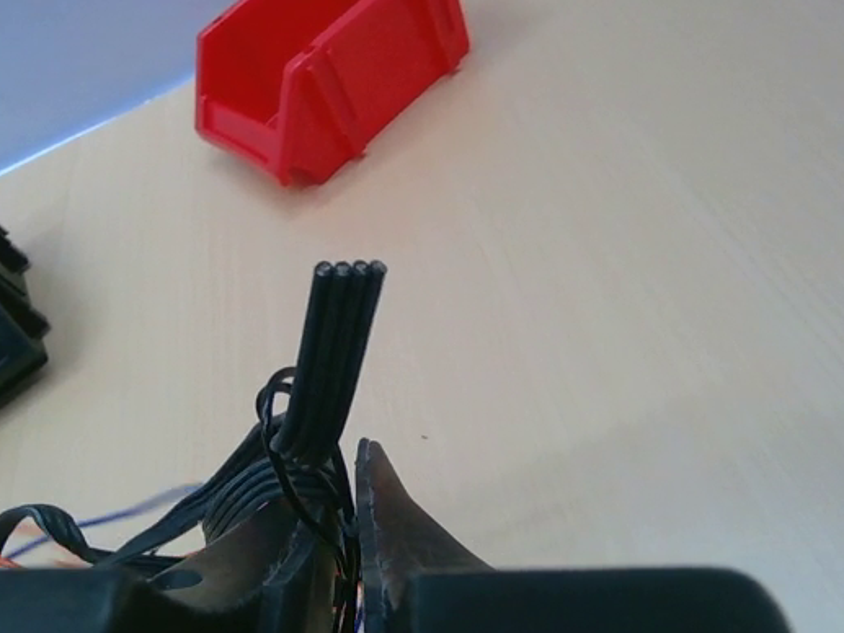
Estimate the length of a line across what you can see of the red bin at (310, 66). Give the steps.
Physical size ≈ 16.2 cm
Edge pixels: (196, 82), (433, 82)
Size in the image = 433 - 196 = 237 px
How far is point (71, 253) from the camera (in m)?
0.496
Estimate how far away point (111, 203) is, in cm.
51.5
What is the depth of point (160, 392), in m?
0.376
